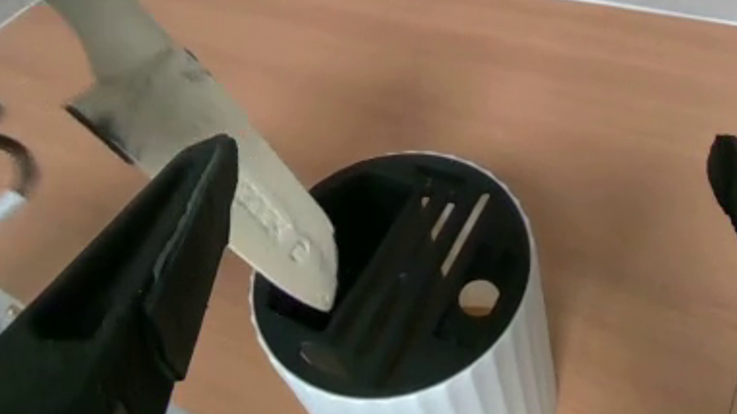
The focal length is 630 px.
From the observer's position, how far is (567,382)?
1.538ft

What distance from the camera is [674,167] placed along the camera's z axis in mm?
562

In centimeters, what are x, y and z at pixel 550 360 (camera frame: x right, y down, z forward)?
(11.3, 9.5, 38.7)

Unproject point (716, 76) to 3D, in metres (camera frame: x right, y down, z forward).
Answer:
(0.354, -0.132, 0.599)

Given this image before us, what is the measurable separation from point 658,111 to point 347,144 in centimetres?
33.4

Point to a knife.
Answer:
[194, 128]

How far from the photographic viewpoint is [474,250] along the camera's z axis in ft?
1.07

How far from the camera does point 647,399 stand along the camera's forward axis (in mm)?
445

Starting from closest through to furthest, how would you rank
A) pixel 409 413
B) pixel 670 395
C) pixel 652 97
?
pixel 409 413
pixel 670 395
pixel 652 97

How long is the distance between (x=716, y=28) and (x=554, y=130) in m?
0.21

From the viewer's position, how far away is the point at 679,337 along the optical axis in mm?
466

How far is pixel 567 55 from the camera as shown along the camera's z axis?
0.70 m

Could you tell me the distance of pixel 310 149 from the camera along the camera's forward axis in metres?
0.72

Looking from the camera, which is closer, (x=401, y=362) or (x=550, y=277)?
(x=401, y=362)

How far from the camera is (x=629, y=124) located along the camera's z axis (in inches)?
24.03

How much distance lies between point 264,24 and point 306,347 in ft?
2.16

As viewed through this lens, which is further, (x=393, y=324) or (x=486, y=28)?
(x=486, y=28)

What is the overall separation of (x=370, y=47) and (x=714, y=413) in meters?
0.56
